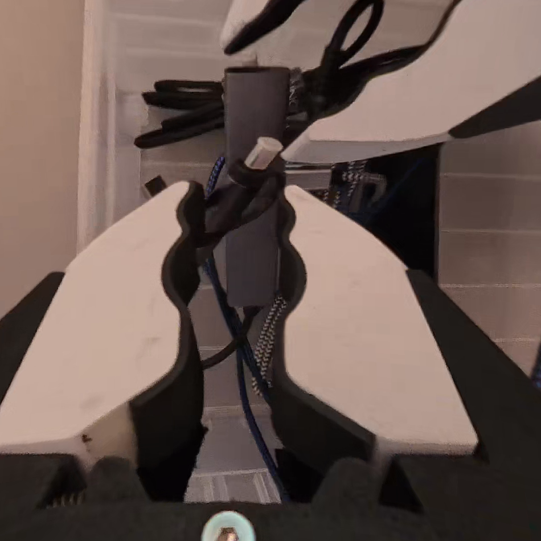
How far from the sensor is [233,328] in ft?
0.81

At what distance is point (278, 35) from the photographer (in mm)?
238

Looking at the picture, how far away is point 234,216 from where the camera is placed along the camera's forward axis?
0.453ft

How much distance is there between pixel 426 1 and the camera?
10.50 inches

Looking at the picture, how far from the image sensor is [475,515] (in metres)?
0.06

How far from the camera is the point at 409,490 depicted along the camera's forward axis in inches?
2.50

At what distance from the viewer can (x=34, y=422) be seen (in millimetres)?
67

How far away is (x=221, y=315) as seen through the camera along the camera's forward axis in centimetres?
26.3

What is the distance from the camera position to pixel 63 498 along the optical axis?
6.3 cm
